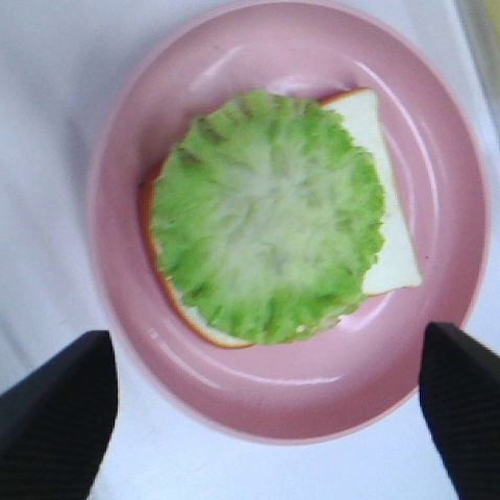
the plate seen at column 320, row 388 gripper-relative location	3.1cm right; 10.6cm down; 12.5cm forward.
